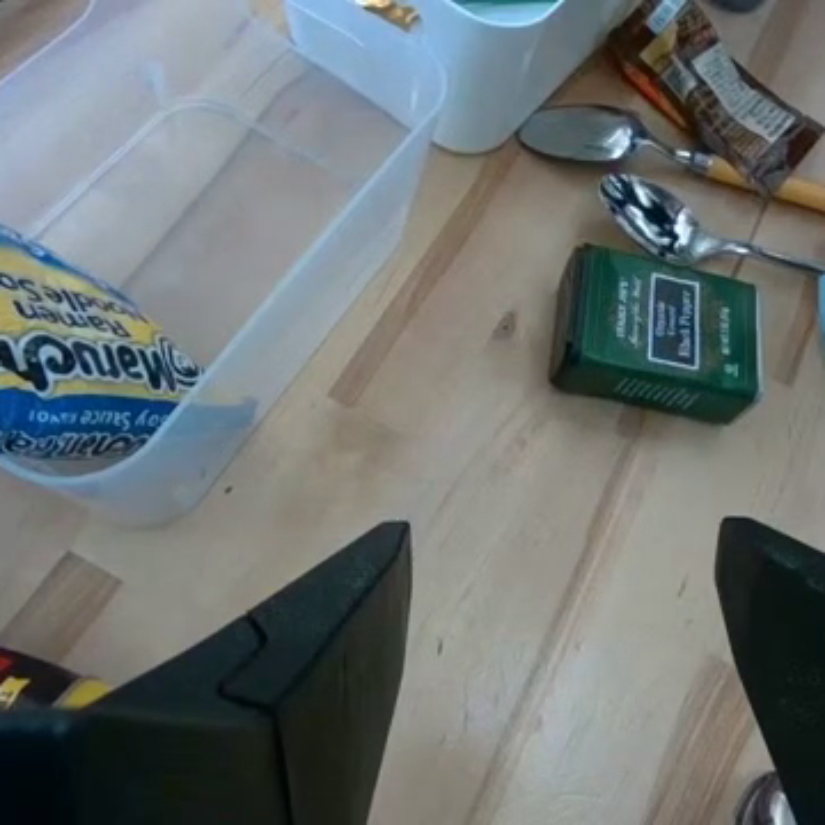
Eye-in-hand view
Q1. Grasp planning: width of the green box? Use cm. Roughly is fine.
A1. Approximately 8 centimetres

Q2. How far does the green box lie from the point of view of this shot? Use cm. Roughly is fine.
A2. Approximately 30 centimetres

